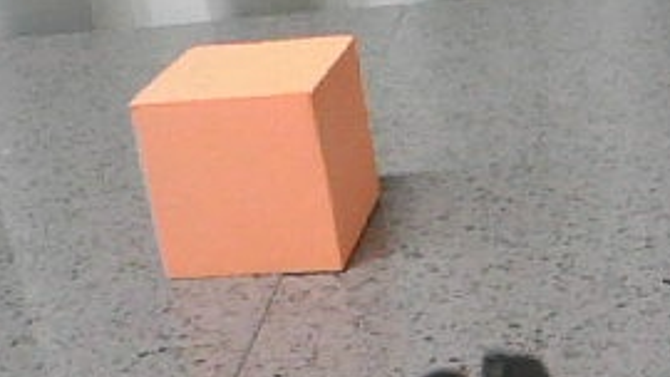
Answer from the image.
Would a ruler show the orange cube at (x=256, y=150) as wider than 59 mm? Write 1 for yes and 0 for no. 1
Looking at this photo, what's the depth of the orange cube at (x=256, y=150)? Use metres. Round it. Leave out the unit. 0.39
